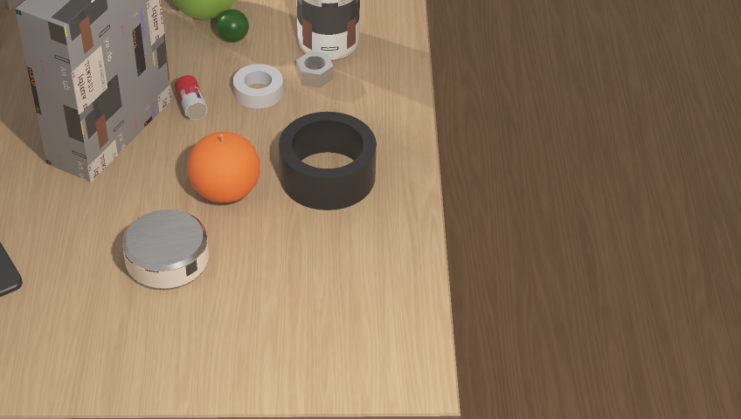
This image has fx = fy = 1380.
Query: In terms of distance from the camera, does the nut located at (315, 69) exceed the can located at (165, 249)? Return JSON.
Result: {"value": true}
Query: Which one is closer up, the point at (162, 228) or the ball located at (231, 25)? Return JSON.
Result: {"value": "point at (162, 228)"}
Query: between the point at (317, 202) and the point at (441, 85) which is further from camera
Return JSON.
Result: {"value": "point at (441, 85)"}
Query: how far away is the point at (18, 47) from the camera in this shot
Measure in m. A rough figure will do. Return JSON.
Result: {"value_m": 1.7}
